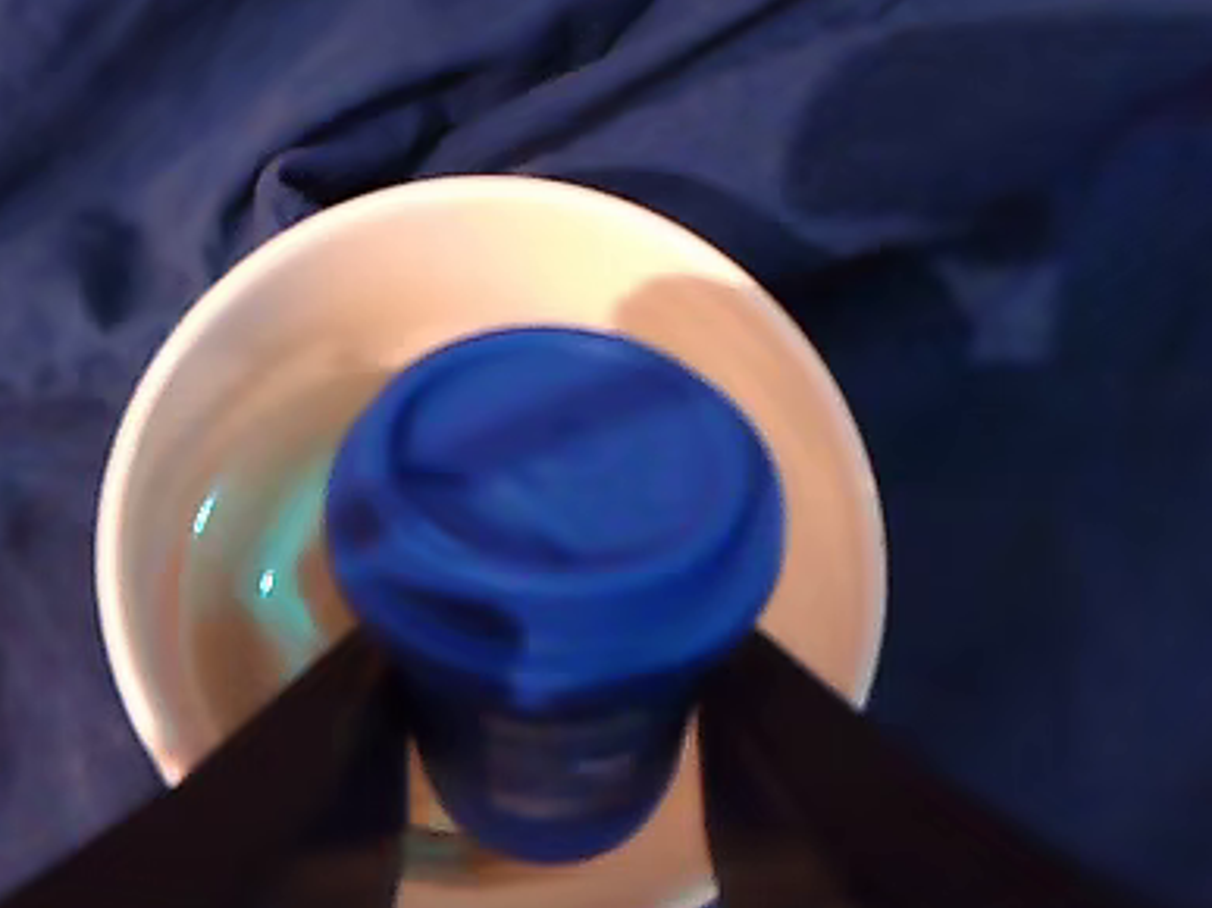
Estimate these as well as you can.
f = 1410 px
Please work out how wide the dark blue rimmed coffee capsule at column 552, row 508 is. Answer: 3 cm.
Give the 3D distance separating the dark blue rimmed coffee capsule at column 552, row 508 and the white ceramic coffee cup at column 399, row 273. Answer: 7 cm.
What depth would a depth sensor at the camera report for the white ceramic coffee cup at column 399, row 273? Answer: 17 cm.
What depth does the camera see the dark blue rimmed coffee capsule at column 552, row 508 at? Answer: 10 cm.
